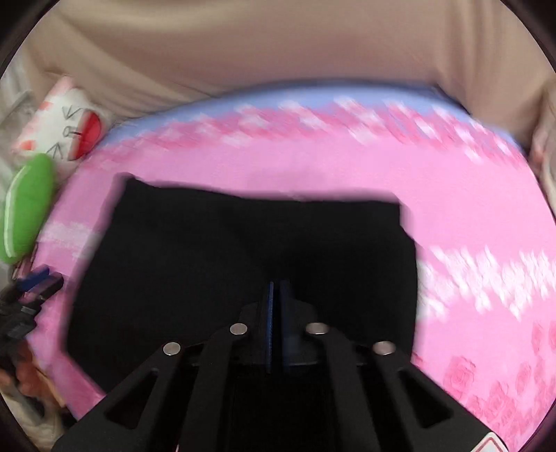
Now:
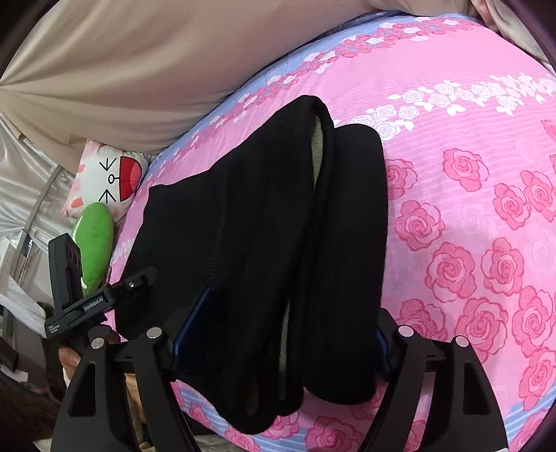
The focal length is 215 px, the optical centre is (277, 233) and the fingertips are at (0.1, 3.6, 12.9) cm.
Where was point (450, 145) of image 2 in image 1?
[461, 349]
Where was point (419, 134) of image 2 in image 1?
[445, 326]
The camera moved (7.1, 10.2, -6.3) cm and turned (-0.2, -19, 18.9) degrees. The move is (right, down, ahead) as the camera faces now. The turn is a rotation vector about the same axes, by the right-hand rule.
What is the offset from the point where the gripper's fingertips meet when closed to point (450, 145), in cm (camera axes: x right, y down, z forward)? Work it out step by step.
Match in image 1: (461, 349)
Lens distortion: too large to triangulate
Estimated depth ≈ 11.1 cm
Right of the camera ≈ 12.9 cm
Down from the camera ≈ -6.6 cm
Offset = (right, down, depth) - fingertips = (12.9, -6.6, 11.1) - (0.1, 3.6, 12.9) = (12.8, -10.2, -1.8) cm
Between the fingers? no
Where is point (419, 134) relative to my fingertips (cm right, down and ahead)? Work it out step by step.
Match in image 1: (445, 326)
Lens distortion: too large to triangulate
Estimated depth ≈ 13.2 cm
Right of the camera ≈ 11.5 cm
Down from the camera ≈ -8.1 cm
Offset = (right, down, depth) - fingertips = (11.5, -8.1, 13.2) - (0.1, 3.6, 12.9) = (11.4, -11.7, 0.3) cm
Between the fingers? no
